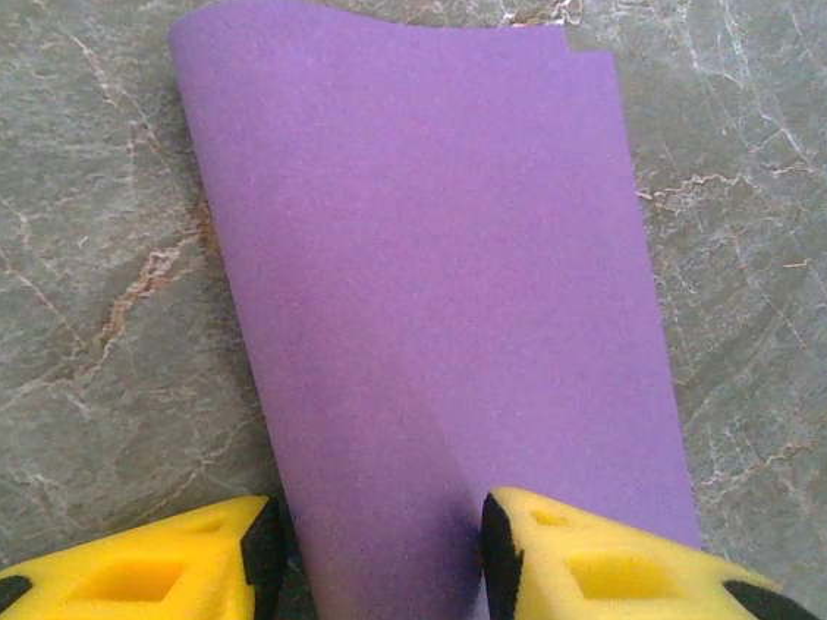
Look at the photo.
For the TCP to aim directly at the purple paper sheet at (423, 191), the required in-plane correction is 8 mm right and 46 mm up.
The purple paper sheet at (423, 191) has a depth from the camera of 101 mm.
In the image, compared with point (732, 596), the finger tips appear higher.
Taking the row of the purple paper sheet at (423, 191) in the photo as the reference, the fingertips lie below it.
